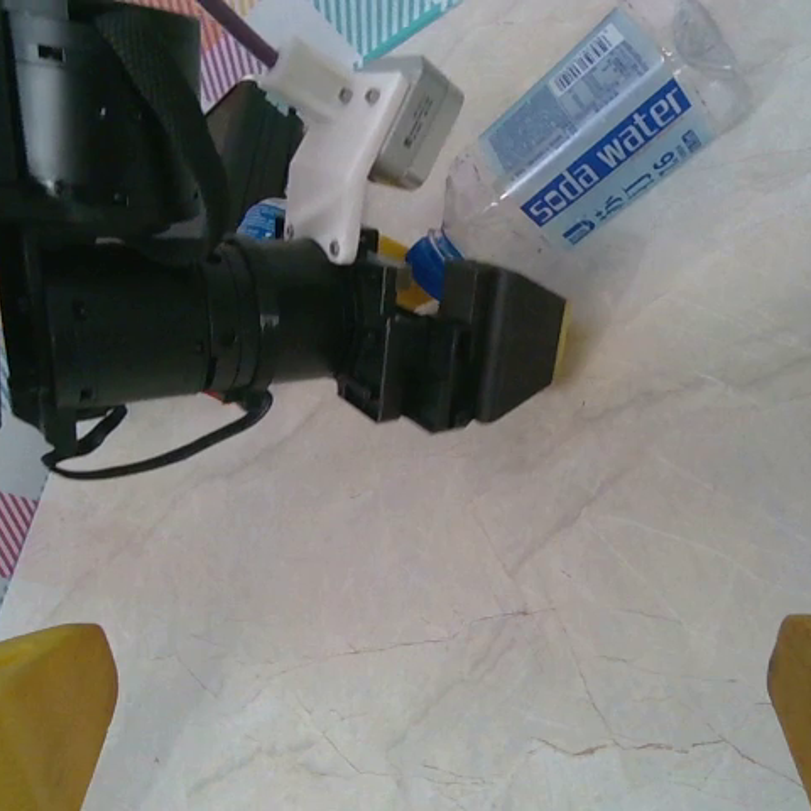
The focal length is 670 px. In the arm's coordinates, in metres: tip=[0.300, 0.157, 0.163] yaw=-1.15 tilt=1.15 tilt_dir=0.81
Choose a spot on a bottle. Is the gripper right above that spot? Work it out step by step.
Bottle: at (607, 127)
Spot straight below the gripper: (772, 733)
Error right in the picture: about 0.007 m, after correcting for the viewing angle (in raw pixels, the point is left of the landing spot)
Error up in the picture: about 0.221 m
Picture right, in the arm's axes = (cos(yaw), sin(yaw)) = (cos(-1.15), sin(-1.15)) = (0.408, -0.913)
Picture up, in the arm's axes = (-sin(yaw), cos(yaw)) = (0.913, 0.408)
Move = error right * picture right + error up * picture up = 0.007 * (0.408, -0.913) + 0.221 * (0.913, 0.408) = (0.205, 0.084) m
Goal = tip + move = (0.300, 0.157) + (0.205, 0.084) = (0.505, 0.241) m
Distance to move = sqrt(0.205^2 + 0.084^2) = 0.222 m
Lined up (within 0.02 m)? 0.222 >= 0.02, so no
